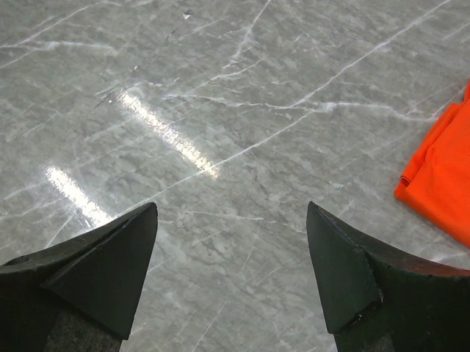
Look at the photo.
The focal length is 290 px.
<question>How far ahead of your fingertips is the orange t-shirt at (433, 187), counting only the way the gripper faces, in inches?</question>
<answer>4.6</answer>
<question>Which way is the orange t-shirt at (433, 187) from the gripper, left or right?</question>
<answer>right</answer>
